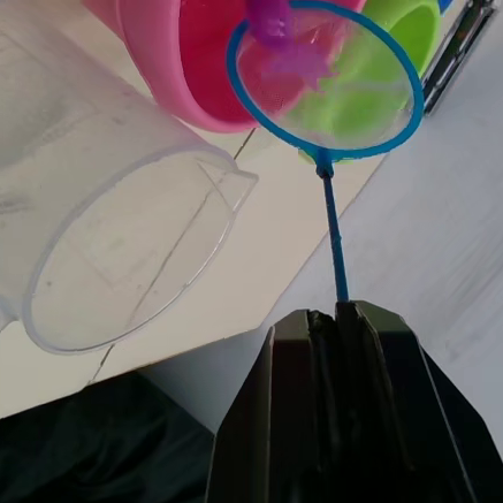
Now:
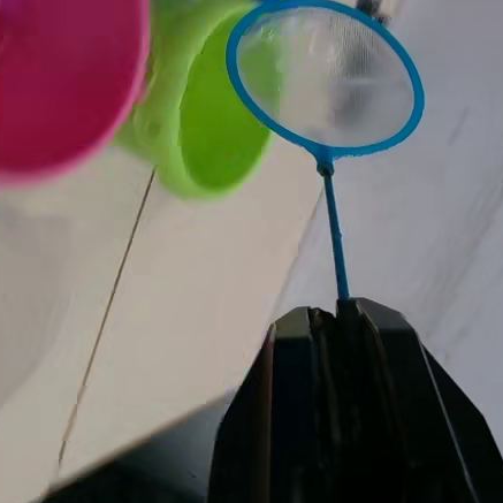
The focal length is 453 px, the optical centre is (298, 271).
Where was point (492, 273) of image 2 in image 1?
out of view
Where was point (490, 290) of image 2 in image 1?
out of view
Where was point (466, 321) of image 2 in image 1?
[484, 326]
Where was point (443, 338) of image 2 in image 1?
[458, 338]
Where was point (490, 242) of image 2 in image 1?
out of view
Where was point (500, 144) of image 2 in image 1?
out of view
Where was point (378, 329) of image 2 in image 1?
on the gripper
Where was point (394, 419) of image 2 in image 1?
on the gripper
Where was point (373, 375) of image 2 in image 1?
on the gripper
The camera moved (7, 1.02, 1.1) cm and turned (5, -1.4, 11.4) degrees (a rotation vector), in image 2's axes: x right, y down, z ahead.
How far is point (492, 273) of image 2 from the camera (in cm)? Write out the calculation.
Match in image 1: out of view, so can't triangulate
Depth by eye ≈ 63.5 cm
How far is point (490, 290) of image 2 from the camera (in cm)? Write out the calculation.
Match in image 1: out of view, so can't triangulate
Depth by eye ≈ 63.6 cm
